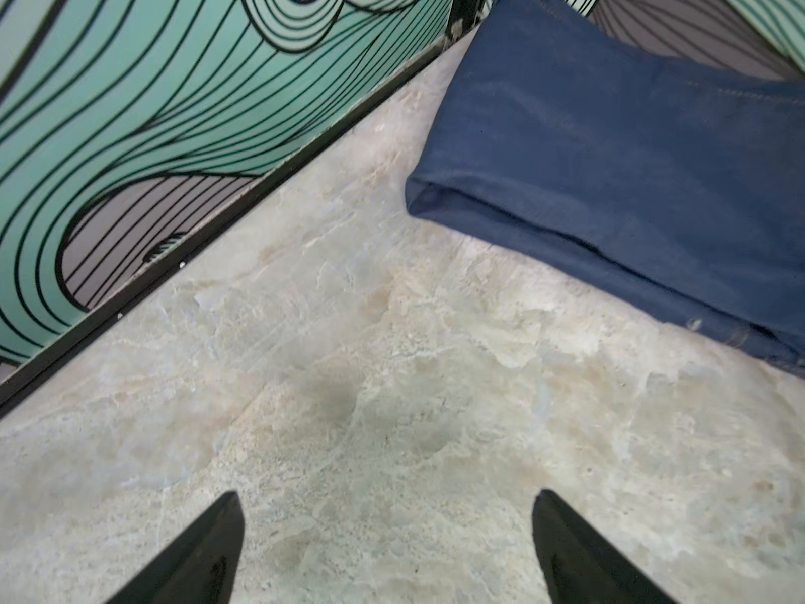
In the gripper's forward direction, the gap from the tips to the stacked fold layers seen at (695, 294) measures 13.4cm.
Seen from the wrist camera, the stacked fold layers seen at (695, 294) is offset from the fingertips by 19.6cm right.
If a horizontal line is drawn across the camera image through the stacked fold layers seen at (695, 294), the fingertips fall below it.
